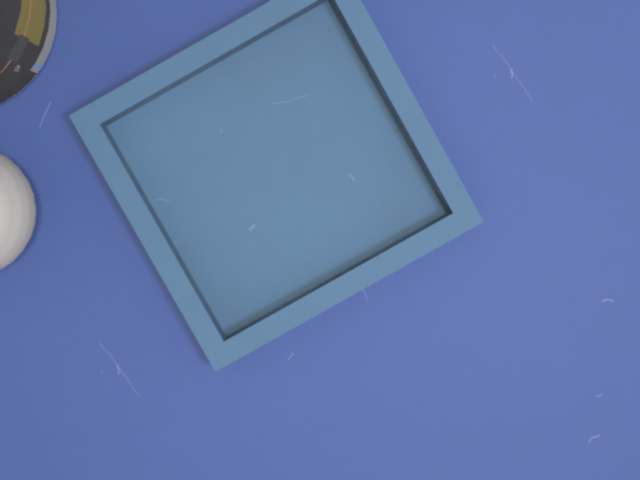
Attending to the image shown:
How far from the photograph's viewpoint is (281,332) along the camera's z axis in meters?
0.321

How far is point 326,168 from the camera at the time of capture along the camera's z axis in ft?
1.079

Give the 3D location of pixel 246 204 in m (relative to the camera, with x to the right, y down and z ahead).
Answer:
(-0.025, -0.012, 0.329)

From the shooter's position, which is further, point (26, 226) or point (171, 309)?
point (171, 309)

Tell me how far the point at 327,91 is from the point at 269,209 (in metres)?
0.044

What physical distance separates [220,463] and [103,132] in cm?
11.9

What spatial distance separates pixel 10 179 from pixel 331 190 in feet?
0.338

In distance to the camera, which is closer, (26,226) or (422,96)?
(26,226)

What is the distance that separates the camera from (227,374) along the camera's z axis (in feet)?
1.100

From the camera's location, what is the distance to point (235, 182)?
329 millimetres

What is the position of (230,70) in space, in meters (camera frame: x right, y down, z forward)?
(-0.030, -0.057, 0.327)

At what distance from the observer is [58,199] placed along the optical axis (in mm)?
333

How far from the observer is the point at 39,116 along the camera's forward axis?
33.1 cm

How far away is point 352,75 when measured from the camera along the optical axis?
12.89 inches

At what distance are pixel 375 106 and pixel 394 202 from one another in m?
0.033

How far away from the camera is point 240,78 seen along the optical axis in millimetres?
327
